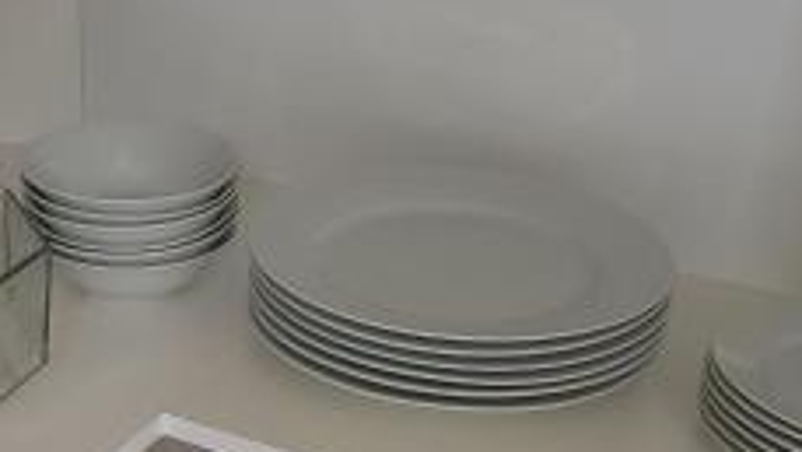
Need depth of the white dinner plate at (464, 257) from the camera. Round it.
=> 1.3 m
